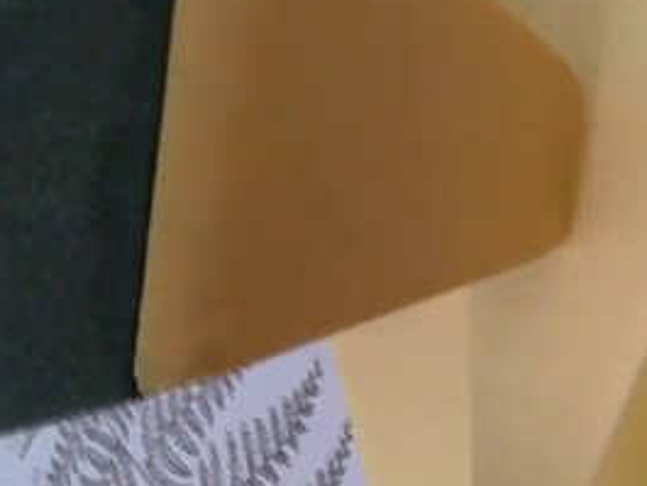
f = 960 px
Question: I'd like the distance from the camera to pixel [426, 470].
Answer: Depth: 13.3 centimetres.

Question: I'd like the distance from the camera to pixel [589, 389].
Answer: Depth: 11.4 centimetres.

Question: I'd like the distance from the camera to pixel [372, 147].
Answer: Depth: 6.4 centimetres.

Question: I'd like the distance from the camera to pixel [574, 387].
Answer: Depth: 11.5 centimetres.

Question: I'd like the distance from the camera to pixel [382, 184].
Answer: Depth: 6.6 centimetres.

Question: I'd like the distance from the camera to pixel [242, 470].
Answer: Depth: 17.0 centimetres.

